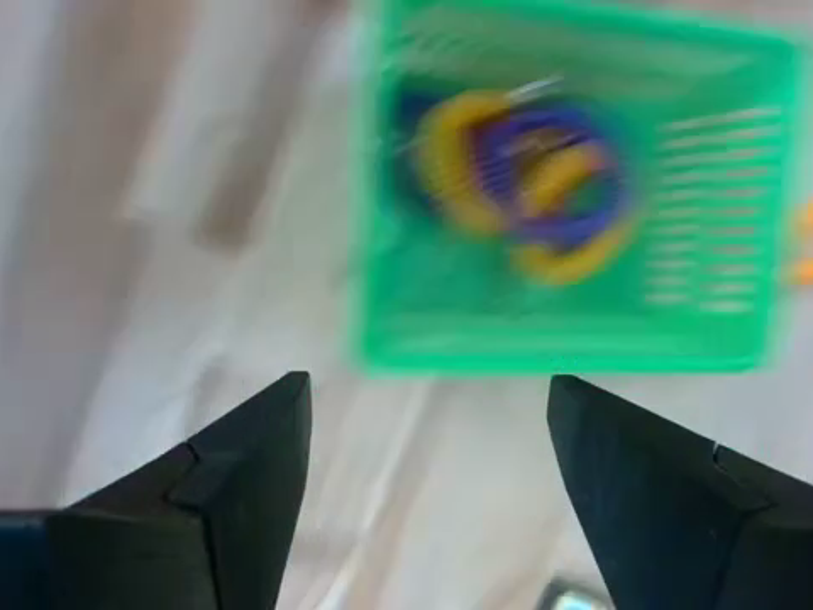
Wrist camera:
### gap between jaw tips and the green basket at x=576, y=202? Measure in millimetres.
119mm

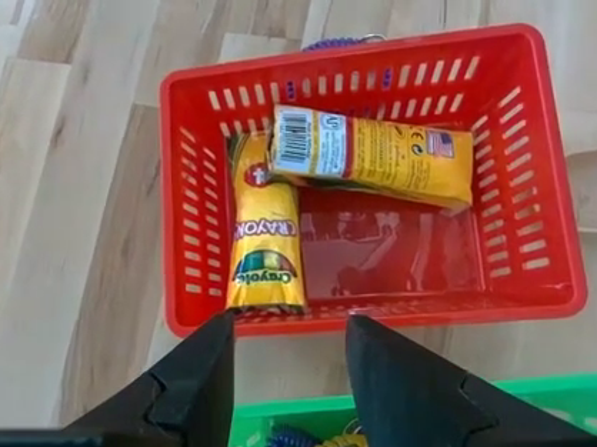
### gap between jaw tips and the red basket at x=529, y=272? Measure in millimetres.
127mm

